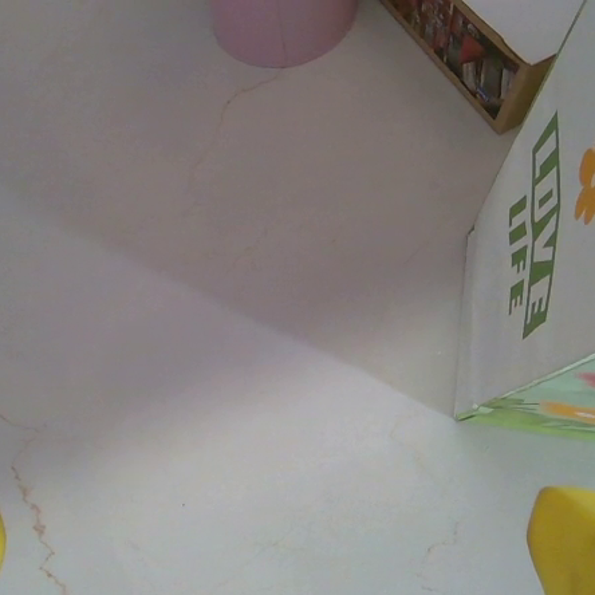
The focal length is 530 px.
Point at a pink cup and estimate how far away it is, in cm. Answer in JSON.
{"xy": [261, 32], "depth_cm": 33.8}
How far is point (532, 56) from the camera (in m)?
0.274
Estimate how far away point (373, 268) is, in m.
0.309
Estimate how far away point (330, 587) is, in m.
0.263
